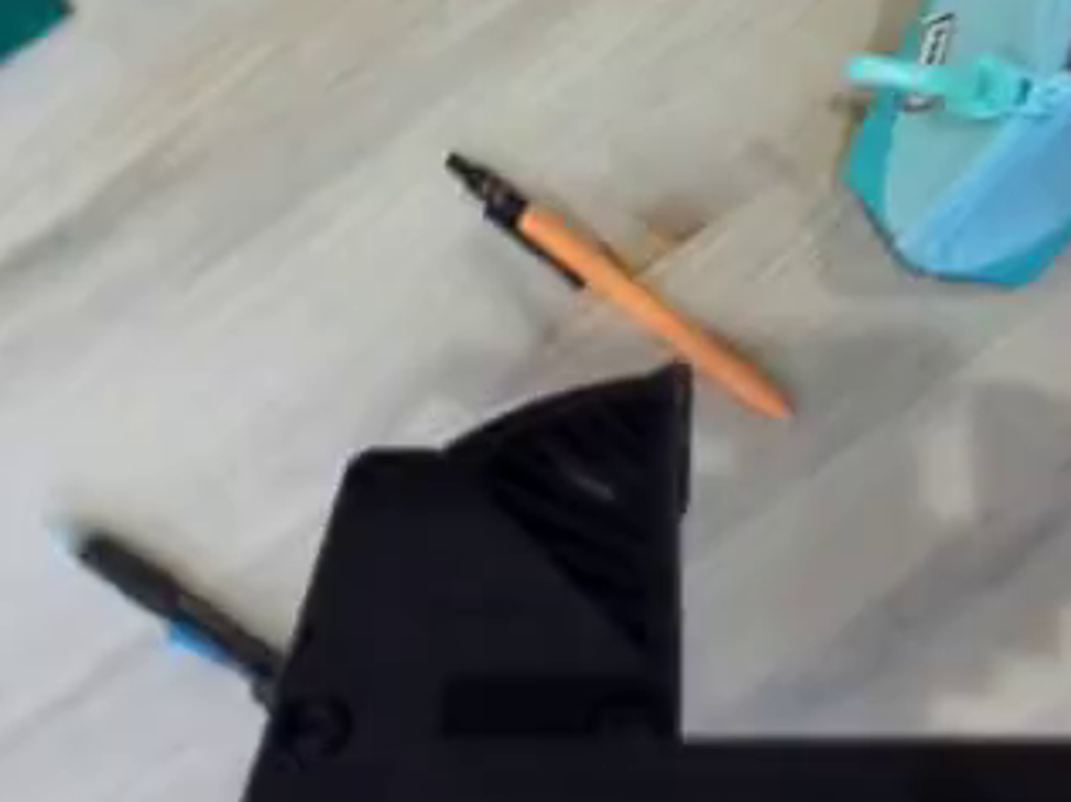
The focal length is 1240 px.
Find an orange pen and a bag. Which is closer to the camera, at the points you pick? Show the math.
Orange pen: at (538, 229), depth ~ 41.8 cm
Bag: at (1008, 137), depth ~ 34.7 cm
Compare the depths: 34.7 < 41.8
Closer: bag
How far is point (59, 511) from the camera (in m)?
0.41
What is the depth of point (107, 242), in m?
0.42
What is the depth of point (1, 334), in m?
0.42
